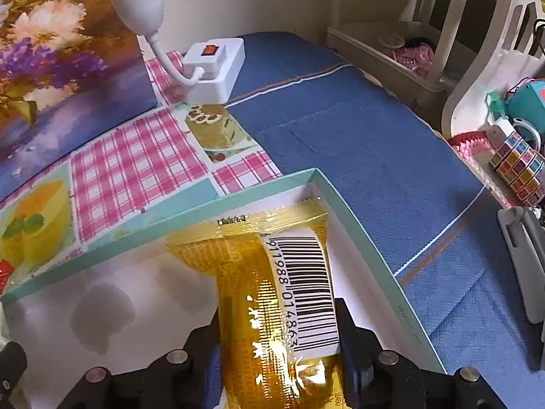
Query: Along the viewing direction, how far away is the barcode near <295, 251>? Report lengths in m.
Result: About 0.101 metres.
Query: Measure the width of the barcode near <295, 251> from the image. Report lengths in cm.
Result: About 1.9 centimetres.
